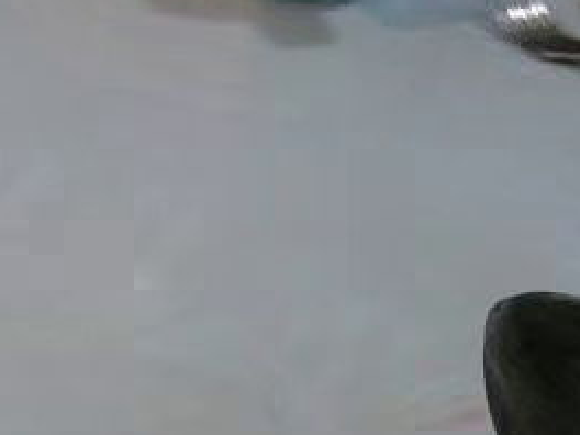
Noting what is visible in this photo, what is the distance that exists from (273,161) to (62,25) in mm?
137

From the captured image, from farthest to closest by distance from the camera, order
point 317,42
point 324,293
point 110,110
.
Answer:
point 317,42 → point 110,110 → point 324,293

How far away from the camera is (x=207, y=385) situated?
192 millimetres

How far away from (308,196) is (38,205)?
7.6 centimetres

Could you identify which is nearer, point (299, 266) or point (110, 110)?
point (299, 266)

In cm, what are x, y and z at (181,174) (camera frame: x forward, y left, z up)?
(26.3, 3.2, 1.3)

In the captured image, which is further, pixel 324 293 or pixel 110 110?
pixel 110 110

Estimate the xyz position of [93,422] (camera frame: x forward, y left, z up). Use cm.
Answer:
(18.0, 4.0, -4.2)

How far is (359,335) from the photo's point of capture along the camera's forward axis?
20.8 cm

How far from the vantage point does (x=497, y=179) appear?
10.53 inches

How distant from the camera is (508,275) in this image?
23.1 cm

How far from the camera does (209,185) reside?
10.21 inches

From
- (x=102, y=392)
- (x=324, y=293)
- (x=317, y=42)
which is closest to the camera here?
(x=102, y=392)

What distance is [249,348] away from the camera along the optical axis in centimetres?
20.2

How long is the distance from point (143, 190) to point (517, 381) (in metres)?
0.17

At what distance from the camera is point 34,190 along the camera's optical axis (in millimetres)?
253

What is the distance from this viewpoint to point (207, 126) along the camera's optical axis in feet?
0.95

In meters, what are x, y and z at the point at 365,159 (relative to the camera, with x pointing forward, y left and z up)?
(0.275, -0.022, 0.017)

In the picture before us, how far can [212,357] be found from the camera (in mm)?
199

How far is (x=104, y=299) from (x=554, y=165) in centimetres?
14.0

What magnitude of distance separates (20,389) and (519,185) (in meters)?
0.15

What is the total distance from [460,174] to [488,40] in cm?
9.9
